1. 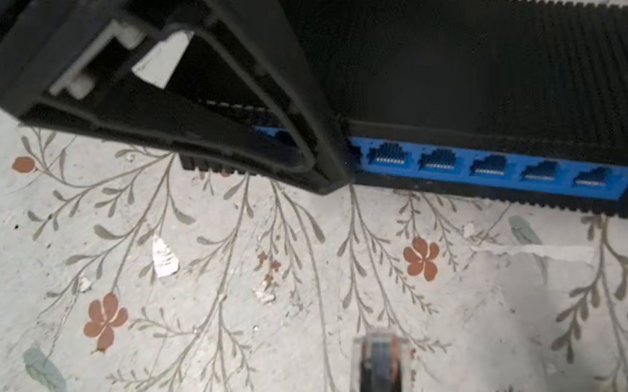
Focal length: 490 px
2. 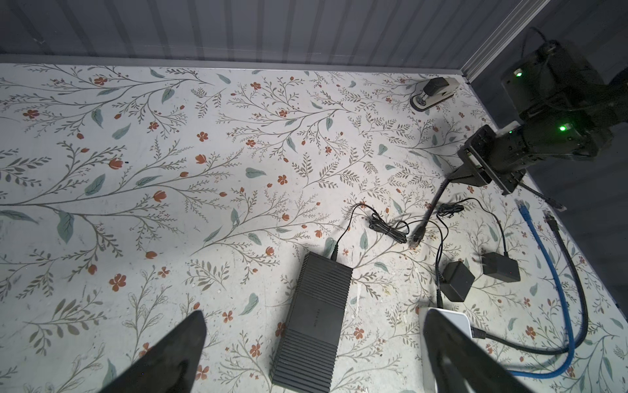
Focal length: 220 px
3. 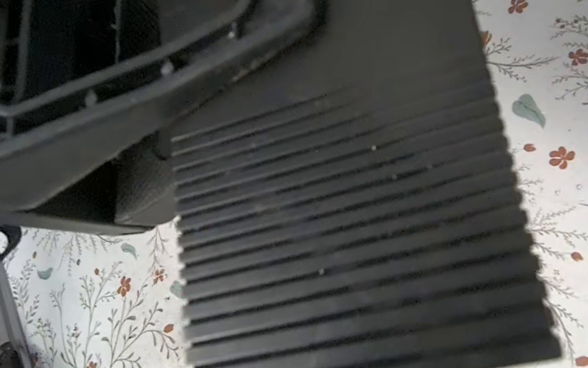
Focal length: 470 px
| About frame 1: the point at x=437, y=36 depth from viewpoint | 15.0 centimetres. |
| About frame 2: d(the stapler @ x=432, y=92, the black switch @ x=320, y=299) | 47.6 centimetres. |
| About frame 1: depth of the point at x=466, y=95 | 13.3 centimetres. |
